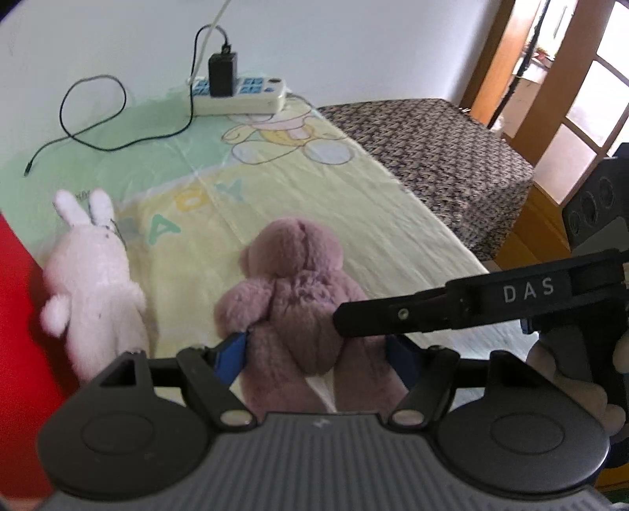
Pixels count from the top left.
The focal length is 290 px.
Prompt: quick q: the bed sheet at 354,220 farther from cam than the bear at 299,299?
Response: yes

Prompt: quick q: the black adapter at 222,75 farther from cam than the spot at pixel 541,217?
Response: no

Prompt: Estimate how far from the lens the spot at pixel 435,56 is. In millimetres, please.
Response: 743 mm

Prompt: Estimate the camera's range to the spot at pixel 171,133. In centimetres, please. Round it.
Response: 35 cm

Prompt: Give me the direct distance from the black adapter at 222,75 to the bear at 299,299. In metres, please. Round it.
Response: 0.37 m

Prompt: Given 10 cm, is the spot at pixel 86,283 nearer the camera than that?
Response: no

